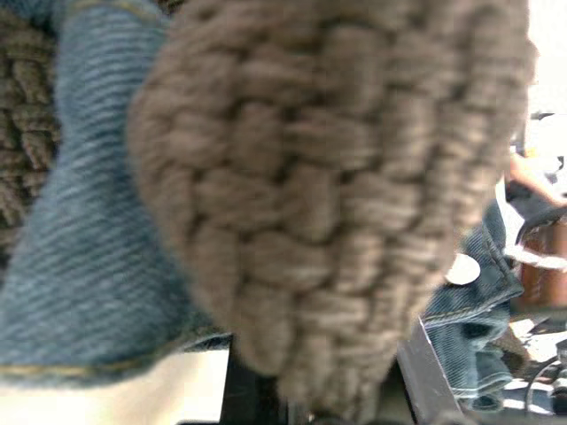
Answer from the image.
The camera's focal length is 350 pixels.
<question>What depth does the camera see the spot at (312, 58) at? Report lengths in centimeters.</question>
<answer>Depth: 4.9 cm.</answer>
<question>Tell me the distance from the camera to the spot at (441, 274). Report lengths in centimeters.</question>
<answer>Close to 6.1 cm.</answer>
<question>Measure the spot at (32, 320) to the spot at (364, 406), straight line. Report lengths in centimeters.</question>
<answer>Just about 6.0 cm.</answer>
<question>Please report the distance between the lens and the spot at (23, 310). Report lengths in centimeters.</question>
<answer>It's about 6.1 cm away.</answer>
